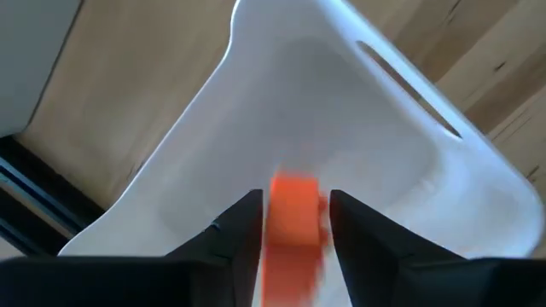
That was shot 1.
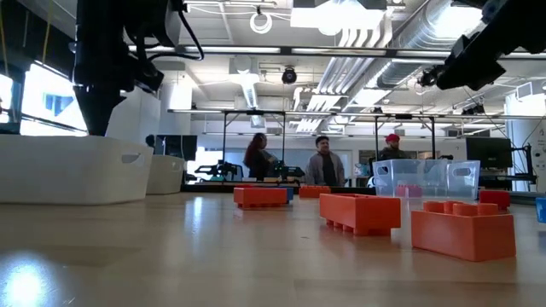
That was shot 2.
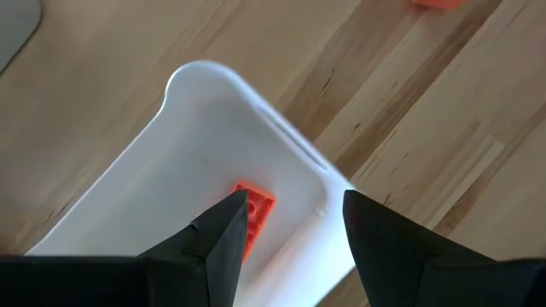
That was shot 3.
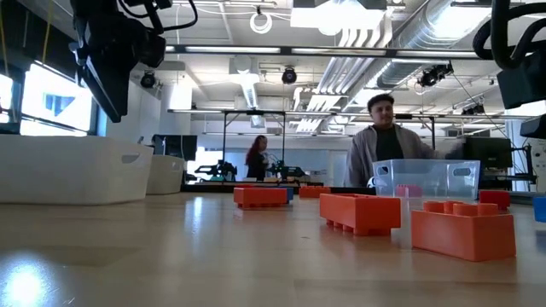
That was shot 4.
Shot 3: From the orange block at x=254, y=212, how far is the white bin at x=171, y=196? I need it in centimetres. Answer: 6.9 centimeters
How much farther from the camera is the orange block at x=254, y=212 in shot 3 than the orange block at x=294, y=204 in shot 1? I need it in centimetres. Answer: 10.0 centimeters
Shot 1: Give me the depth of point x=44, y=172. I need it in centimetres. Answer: 22.4 centimeters
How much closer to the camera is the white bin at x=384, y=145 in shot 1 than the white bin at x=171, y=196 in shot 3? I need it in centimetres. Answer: 4.4 centimeters
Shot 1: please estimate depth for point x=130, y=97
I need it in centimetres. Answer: 19.6 centimeters
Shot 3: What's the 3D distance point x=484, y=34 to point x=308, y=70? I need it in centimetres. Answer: 15.0 centimeters
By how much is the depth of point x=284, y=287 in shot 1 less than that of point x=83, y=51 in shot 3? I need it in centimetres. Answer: 10.2 centimeters
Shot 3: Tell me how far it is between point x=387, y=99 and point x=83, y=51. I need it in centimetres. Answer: 23.6 centimeters
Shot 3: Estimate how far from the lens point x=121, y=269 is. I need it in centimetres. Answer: 3.4 centimeters
